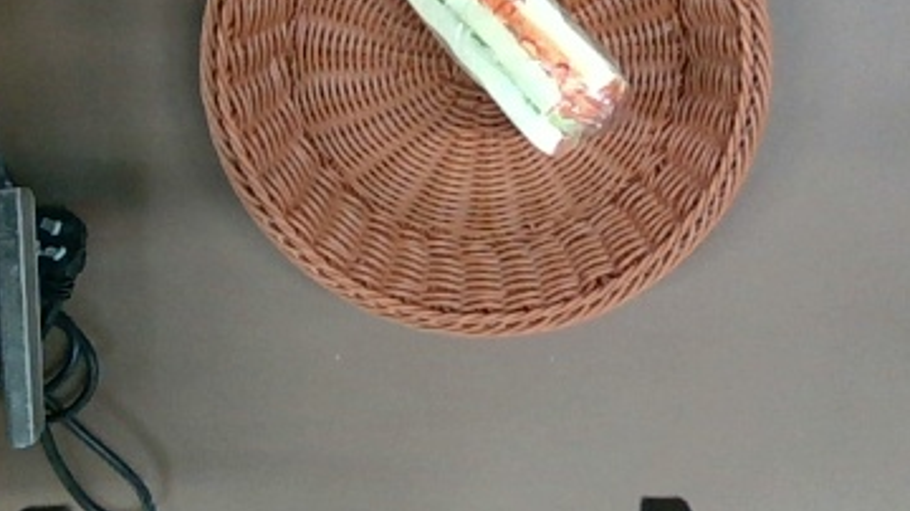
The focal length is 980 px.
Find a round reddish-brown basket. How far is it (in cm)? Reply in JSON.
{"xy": [385, 175], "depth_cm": 56.3}
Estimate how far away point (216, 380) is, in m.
0.621
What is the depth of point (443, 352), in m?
0.616
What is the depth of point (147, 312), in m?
0.606
